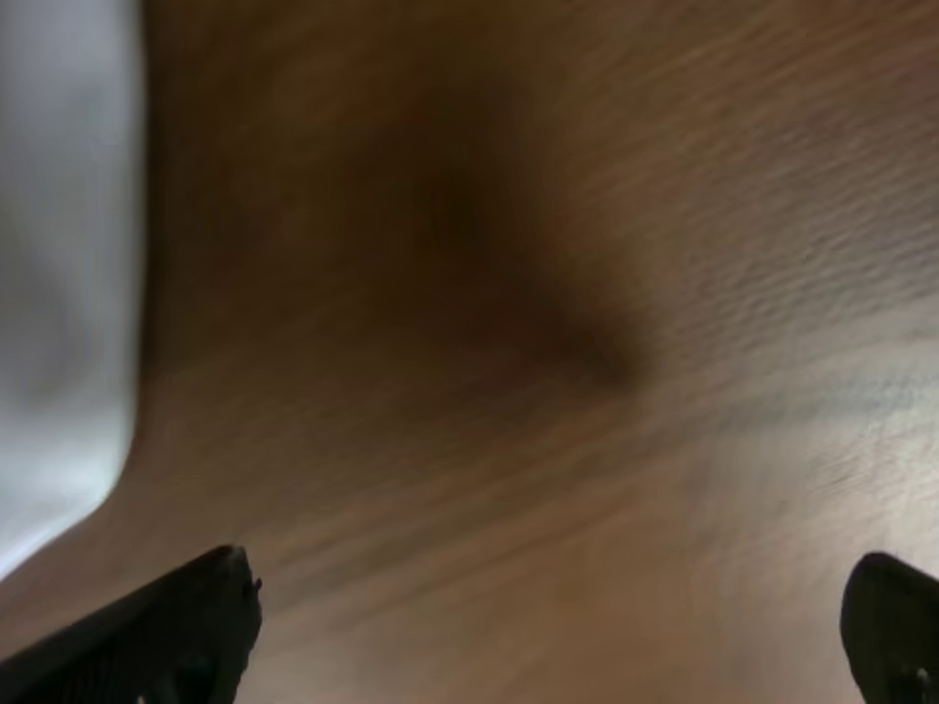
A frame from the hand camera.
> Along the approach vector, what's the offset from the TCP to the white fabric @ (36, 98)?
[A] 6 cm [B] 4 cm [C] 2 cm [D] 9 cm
A
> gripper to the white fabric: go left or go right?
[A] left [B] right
A
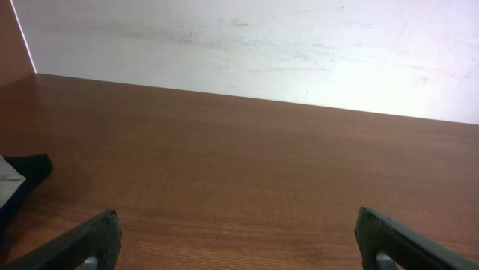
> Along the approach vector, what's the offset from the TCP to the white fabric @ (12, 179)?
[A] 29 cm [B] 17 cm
B
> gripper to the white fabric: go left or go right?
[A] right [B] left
B
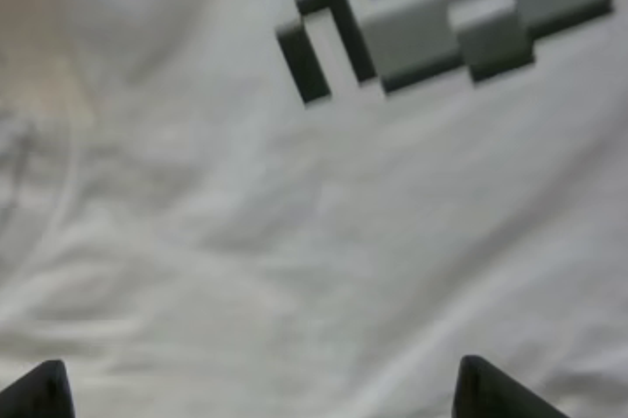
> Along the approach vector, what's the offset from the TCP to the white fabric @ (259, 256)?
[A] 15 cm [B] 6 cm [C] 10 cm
C
